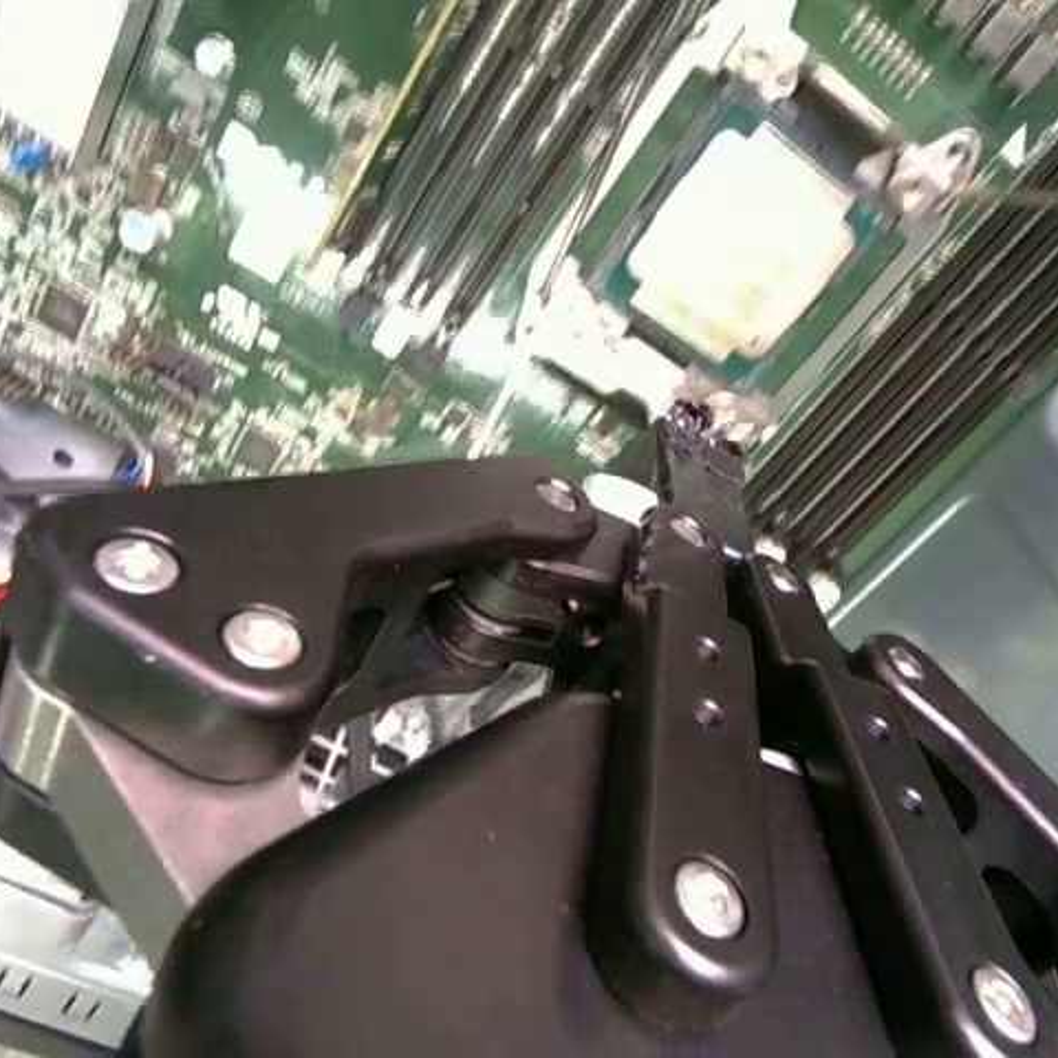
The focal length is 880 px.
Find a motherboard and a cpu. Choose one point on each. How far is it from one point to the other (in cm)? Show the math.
Motherboard: pixel (245, 201), depth ≈ 20.9 cm
Cpu: pixel (746, 236), depth ≈ 20.4 cm
Difference across the image ≈ 12.0 cm
Depth difference = 20.9 - 20.4 = 0.5 cm
Total distance = √(difference across the image² + depth difference²) = √(12.0² + 0.5²) = 12.0 cm
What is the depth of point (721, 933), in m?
0.06
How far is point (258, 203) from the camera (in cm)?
20.9
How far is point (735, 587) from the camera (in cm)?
12.9
